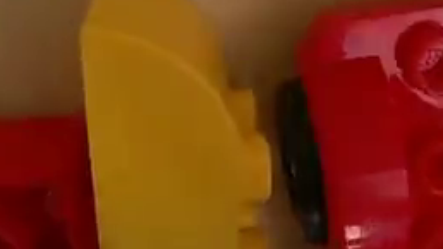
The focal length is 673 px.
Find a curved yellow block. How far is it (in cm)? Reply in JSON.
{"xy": [167, 184], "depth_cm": 9.1}
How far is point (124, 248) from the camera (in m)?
0.094
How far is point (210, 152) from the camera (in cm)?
8.9
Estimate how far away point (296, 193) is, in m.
0.105
